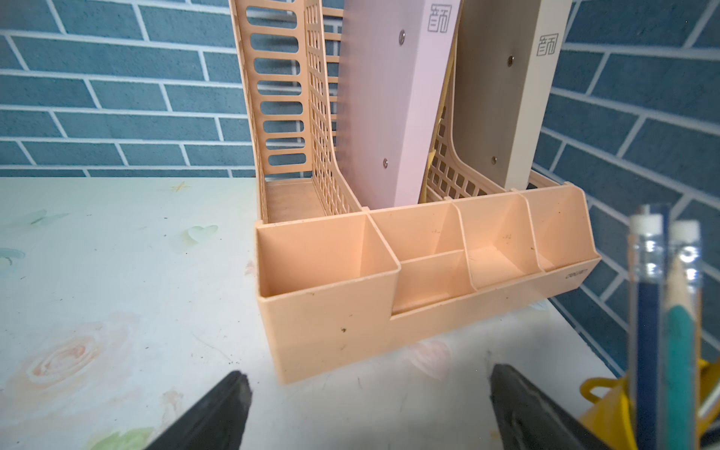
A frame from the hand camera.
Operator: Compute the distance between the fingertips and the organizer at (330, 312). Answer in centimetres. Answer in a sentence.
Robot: The straight-line distance between the gripper tips and the organizer at (330, 312) is 6.0 cm.
